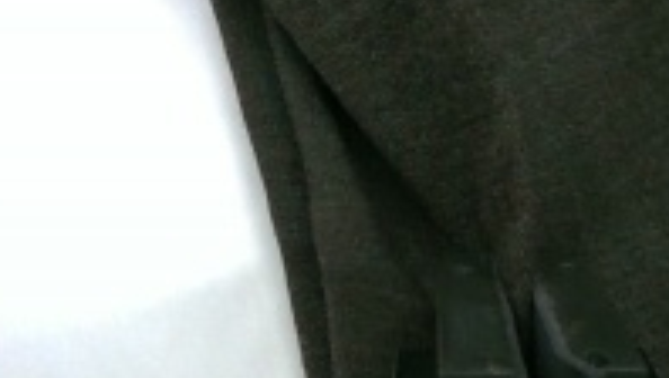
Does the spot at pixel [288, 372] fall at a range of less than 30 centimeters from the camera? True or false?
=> true
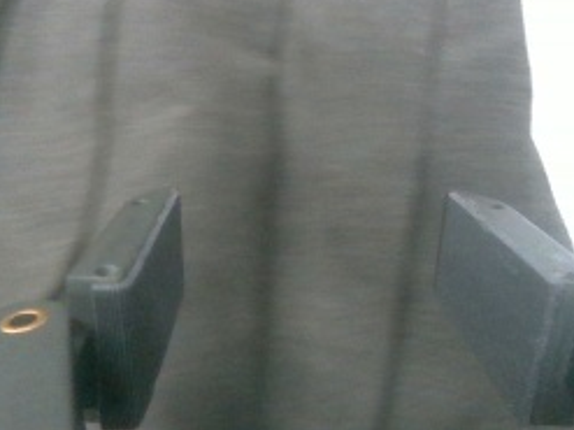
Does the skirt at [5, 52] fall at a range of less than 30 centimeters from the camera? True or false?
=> true
